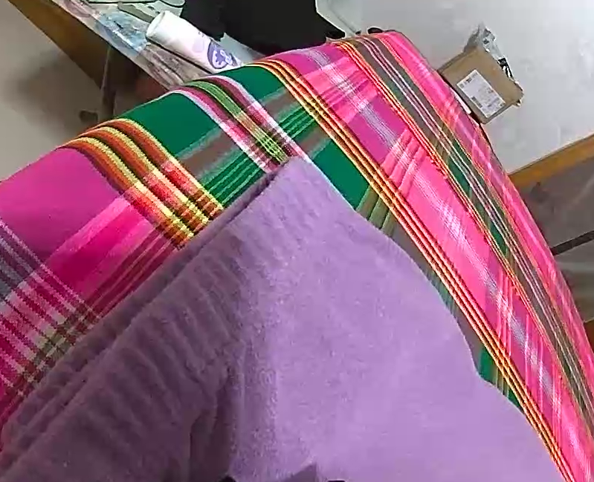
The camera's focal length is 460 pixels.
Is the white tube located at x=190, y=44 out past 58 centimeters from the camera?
No
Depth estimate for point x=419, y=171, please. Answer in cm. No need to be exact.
Roughly 35 centimeters
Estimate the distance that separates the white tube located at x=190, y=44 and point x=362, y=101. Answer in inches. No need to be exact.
Roughly 7 inches
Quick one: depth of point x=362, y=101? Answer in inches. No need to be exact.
Roughly 13 inches
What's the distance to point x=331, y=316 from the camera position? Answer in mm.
Roughly 148 millimeters
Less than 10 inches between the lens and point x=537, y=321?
No
